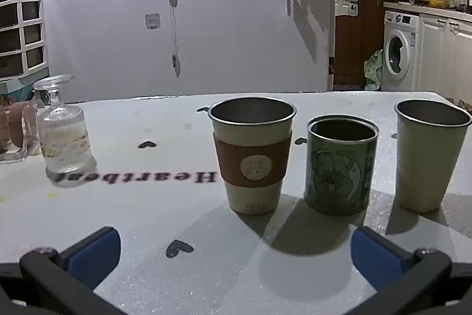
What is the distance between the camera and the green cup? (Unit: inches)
12.7 inches.
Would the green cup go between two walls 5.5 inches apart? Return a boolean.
True
